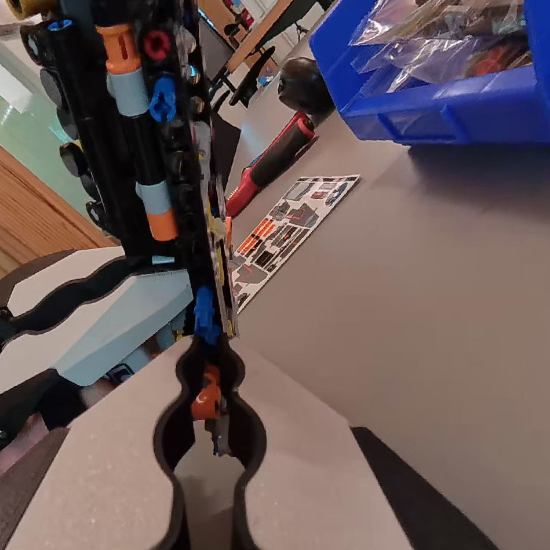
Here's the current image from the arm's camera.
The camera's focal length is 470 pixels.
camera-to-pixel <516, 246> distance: 23 cm
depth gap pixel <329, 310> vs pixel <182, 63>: 20 cm
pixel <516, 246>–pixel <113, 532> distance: 21 cm
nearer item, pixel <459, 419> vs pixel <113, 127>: pixel <113, 127>
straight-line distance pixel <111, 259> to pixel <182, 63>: 9 cm
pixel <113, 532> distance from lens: 6 cm
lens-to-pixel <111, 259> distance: 18 cm
